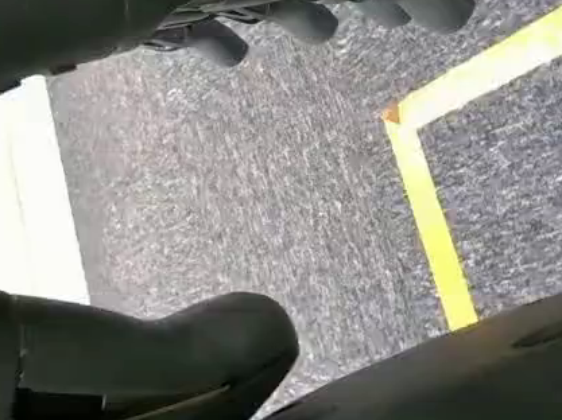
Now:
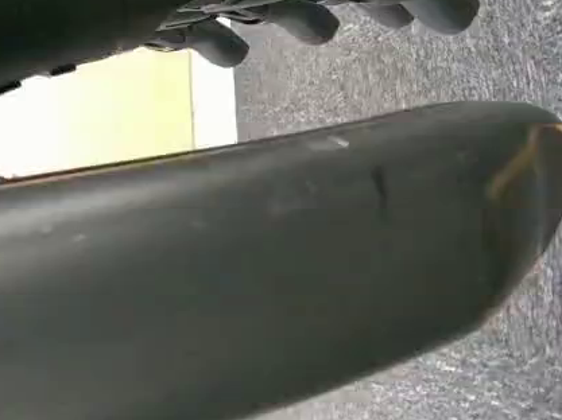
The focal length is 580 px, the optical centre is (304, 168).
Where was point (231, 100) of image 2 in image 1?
[60, 185]
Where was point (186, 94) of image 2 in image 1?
[9, 185]
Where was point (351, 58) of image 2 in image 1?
[178, 120]
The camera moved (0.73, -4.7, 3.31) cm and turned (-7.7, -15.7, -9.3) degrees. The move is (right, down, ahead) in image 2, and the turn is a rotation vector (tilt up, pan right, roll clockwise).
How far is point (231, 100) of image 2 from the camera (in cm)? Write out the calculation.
In image 1: (60, 185)
Lens distortion: small
Corrected for the turn = (60, 185) rotated by (7.7, 15.7, 9.3) degrees = (236, 83)
Shift in y = 83 - 100 = -17 px
Pixels from centre = 83 - 168 = -85 px
Depth = (focal length * move down - pixels from centre * move ahead) / shift = (580 * (-4.7) - (-85) * 3.31) / (-17) = (-2726 - (-281.35)) / (-17) = -2444.65 / (-17) = 143.8 cm
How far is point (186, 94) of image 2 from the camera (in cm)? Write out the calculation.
In image 1: (9, 185)
Lens distortion: small
Corrected for the turn = (9, 185) rotated by (7.7, 15.7, 9.3) degrees = (193, 77)
Shift in y = 77 - 94 = -17 px
Pixels from centre = 77 - 168 = -91 px
Depth = (focal length * move down - pixels from centre * move ahead) / shift = (580 * (-4.7) - (-91) * 3.31) / (-17) = (-2726 - (-301.21)) / (-17) = -2424.79 / (-17) = 142.6 cm
